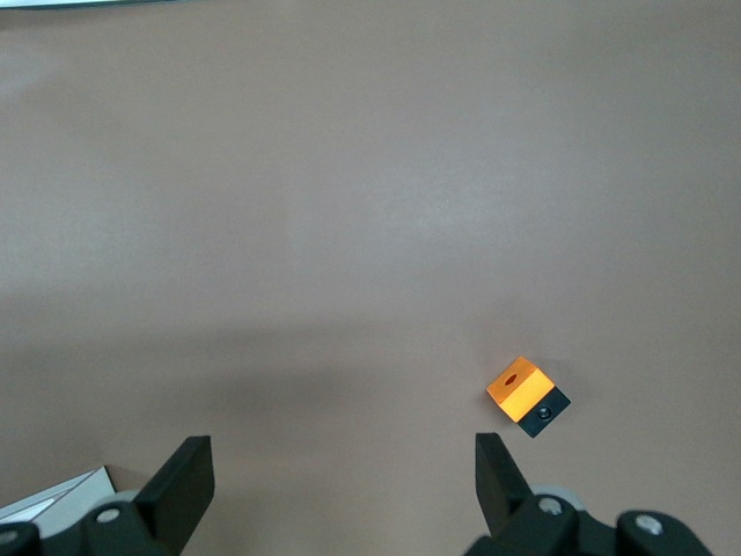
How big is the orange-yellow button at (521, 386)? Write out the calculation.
True size ~ 7.1 cm
Edges: (501, 407), (539, 368)
Apparent size = sqrt((539 - 501)**2 + (407 - 368)**2) = 54 px
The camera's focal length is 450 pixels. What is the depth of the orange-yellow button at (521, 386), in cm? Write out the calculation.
Distance = focal length * true size / apparent size = 450 * 7.1 / 54 = 59.2 cm
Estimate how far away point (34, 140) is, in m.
0.642
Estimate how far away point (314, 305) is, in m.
0.654
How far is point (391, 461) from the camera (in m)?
0.669
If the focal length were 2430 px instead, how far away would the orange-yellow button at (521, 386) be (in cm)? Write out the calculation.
Distance = focal length * true size / apparent size = 2430 * 7.1 / 54 = 319.5 cm
